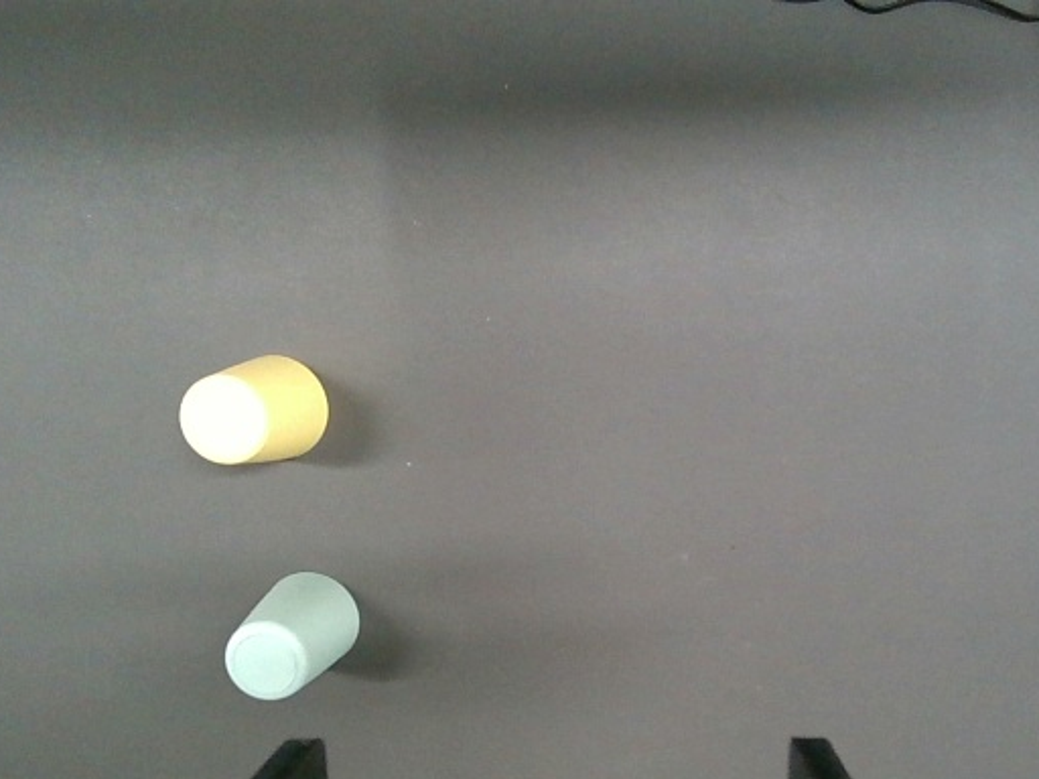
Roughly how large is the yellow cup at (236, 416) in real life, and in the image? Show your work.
Actual span ≈ 10.2 cm
Edges: (184, 430), (325, 395)
Span in pixels = √((325 − 184)² + (430 − 395)²) = 145 px
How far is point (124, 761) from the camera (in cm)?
63.1
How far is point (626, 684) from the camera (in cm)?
61.7
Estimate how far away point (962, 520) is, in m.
0.590
